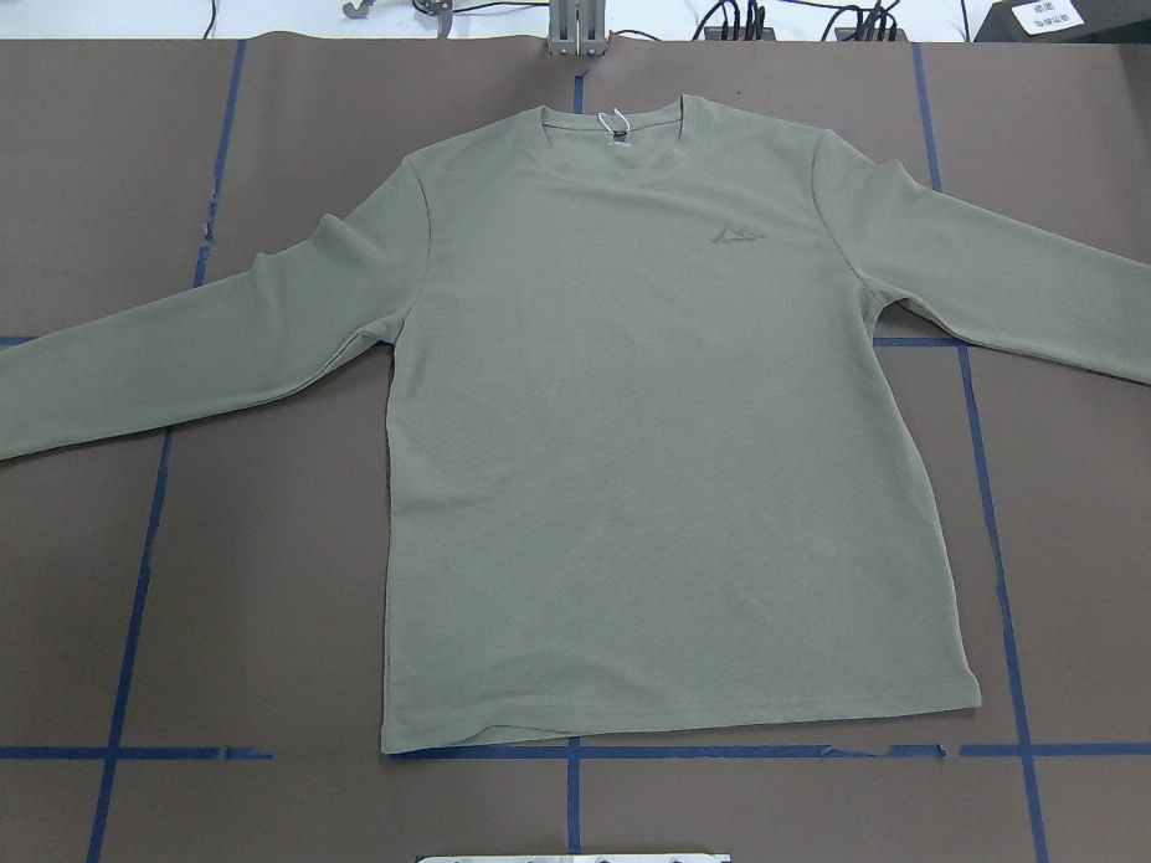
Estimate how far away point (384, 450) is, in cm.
84.7
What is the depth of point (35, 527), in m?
0.821
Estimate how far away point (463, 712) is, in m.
0.755
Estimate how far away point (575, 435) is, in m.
0.856
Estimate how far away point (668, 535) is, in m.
0.824
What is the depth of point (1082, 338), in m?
0.903
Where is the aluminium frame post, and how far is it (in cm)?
(575, 27), 99.2 cm
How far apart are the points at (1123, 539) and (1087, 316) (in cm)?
24.1
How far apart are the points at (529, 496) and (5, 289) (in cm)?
59.9
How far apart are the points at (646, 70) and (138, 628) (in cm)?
81.0
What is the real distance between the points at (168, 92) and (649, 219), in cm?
58.2
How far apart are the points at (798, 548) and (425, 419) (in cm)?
38.5
